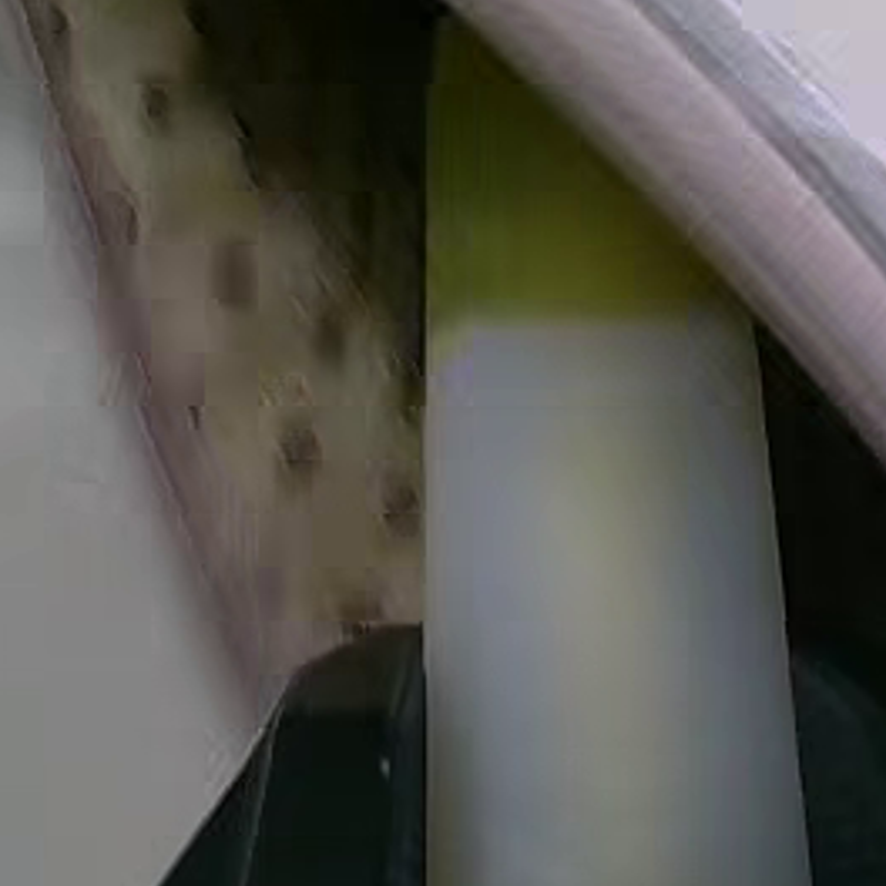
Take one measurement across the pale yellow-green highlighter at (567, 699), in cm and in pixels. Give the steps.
Actual size ≈ 2.1 cm
Edge pixels: (431, 699), (790, 699)
Size in the image = 790 − 431 = 359 px
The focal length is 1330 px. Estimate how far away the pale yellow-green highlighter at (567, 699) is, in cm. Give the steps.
Depth = focal length × actual size / size in the image = 1330 × 2.1 / 359 = 7.8 cm
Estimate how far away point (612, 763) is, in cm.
7.7
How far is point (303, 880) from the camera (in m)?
0.065
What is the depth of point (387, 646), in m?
0.085
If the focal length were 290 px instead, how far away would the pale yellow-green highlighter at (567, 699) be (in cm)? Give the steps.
Depth = focal length × actual size / size in the image = 290 × 2.1 / 359 = 1.7 cm
